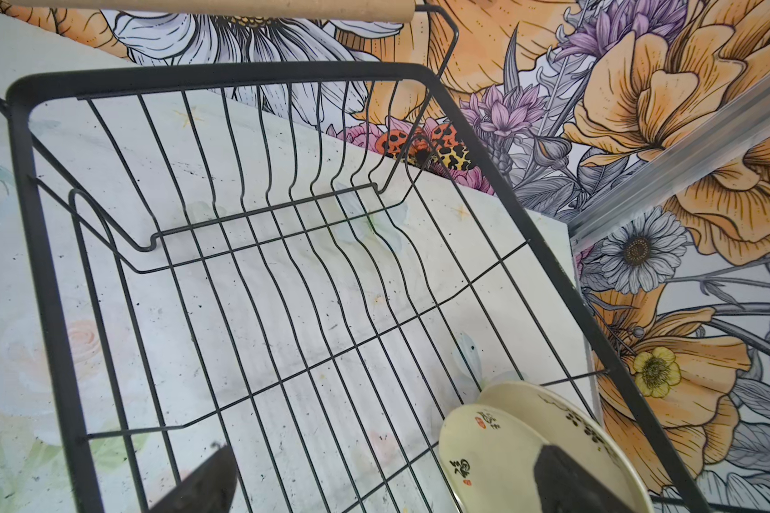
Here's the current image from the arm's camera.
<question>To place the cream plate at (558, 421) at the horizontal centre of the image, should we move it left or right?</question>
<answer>left</answer>
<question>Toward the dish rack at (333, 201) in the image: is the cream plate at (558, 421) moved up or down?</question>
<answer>up</answer>
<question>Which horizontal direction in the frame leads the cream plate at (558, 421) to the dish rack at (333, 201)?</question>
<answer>left</answer>
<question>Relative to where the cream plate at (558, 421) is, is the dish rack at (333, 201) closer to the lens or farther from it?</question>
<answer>farther</answer>
